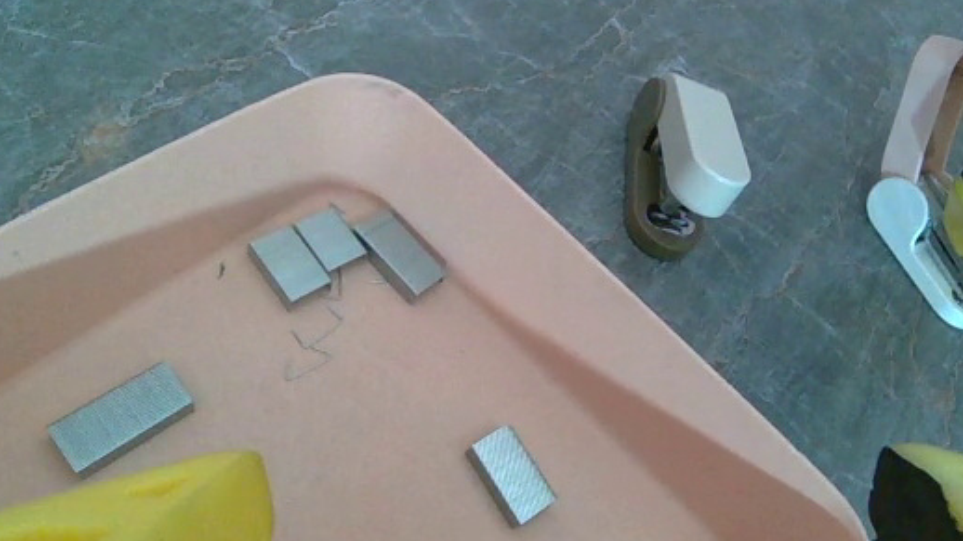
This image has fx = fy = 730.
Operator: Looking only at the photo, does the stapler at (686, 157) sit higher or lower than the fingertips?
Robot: higher
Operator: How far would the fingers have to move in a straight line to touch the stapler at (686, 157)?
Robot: 5.8 in
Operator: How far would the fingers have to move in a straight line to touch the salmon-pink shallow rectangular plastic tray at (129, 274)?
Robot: 5.0 in
